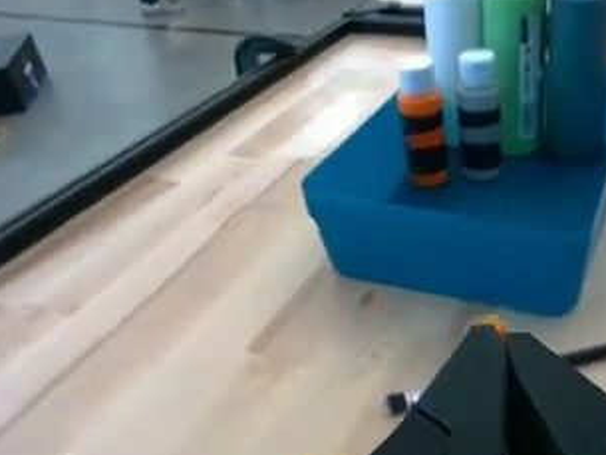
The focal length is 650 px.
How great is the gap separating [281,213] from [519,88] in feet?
0.698

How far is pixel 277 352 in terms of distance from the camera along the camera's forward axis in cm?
39.2

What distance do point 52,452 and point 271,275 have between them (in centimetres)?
16.4

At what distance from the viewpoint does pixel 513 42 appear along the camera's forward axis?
47.1cm

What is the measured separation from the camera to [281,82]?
29.85 inches

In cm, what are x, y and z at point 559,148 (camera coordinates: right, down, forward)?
(20.9, -6.6, 50.1)

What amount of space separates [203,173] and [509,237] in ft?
1.074

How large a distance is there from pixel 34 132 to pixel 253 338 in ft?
9.646

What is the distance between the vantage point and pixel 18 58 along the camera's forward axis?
11.248ft

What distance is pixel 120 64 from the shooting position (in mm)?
3654

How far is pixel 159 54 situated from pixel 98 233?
333.5 cm

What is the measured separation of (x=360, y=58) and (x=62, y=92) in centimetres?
294.0

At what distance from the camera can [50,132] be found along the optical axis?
306.6 cm

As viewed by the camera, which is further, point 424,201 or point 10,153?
point 10,153

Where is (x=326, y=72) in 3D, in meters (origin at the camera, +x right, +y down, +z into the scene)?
(0.031, -0.180, 0.763)

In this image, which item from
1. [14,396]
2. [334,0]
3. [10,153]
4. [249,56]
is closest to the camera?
[14,396]

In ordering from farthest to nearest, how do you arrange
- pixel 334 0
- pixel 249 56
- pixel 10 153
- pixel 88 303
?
pixel 334 0, pixel 10 153, pixel 249 56, pixel 88 303

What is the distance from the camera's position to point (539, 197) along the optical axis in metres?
0.471

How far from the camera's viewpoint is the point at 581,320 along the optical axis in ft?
1.176

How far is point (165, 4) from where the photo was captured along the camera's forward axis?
14.785 feet

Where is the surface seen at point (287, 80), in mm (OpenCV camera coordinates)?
(-14, -168, 762)

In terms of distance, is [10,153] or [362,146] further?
[10,153]

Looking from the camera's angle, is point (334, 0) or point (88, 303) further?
point (334, 0)
